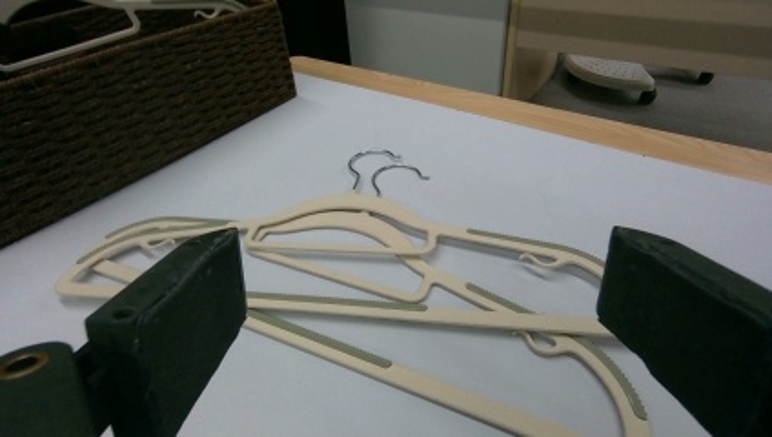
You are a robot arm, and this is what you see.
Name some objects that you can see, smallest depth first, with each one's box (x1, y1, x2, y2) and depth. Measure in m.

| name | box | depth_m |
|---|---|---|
| beige plastic clothes hanger | [248, 211, 650, 437] | 0.199 |
| brown wicker basket | [0, 0, 295, 248] | 0.357 |
| office chair | [564, 55, 714, 106] | 1.674 |

